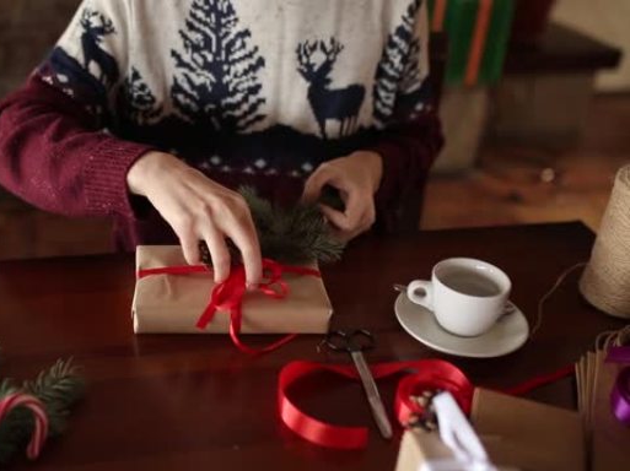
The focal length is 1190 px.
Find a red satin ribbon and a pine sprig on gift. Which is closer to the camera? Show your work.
Red satin ribbon: pixel (403, 394), depth ≈ 110.1 cm
Pine sprig on gift: pixel (285, 233), depth ≈ 126.7 cm
Compare the depths: 110.1 < 126.7
Closer: red satin ribbon
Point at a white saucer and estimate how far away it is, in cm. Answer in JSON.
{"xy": [462, 345], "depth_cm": 119.1}
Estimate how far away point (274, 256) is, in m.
1.26
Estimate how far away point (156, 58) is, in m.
1.47
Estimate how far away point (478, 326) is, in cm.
119.3
